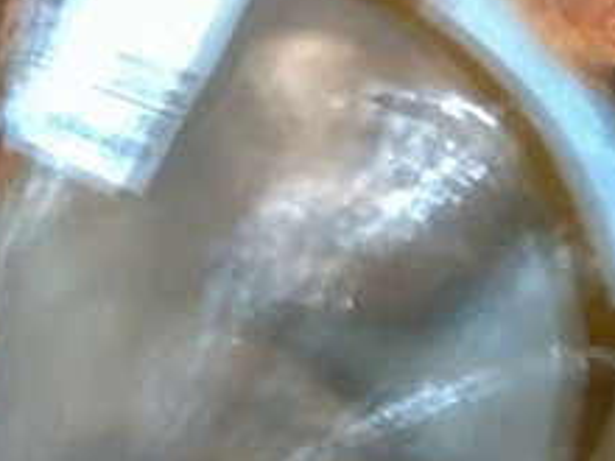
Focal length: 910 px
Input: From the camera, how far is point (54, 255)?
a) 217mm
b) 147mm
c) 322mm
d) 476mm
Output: b)
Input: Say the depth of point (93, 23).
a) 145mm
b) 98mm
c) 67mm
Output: a)
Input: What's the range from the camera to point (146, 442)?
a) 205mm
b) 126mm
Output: b)
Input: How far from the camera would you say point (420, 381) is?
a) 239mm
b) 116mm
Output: b)
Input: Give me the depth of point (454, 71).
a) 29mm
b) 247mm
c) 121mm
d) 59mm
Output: c)
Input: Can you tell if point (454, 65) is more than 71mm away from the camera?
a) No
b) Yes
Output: b)
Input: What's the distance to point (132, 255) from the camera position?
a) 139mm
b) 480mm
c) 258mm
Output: a)
